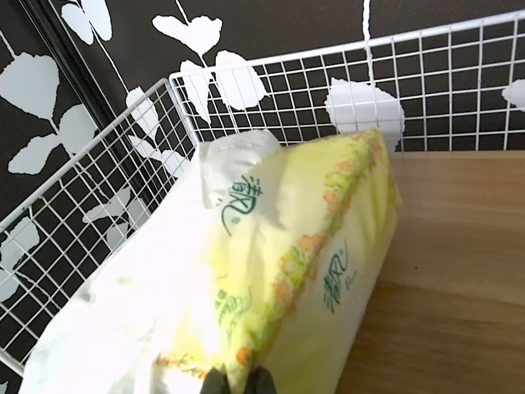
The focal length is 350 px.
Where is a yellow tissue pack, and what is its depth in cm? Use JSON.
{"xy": [298, 238], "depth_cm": 11.2}
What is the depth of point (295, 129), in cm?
43.4
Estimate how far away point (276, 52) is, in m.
0.385
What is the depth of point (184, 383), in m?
0.094
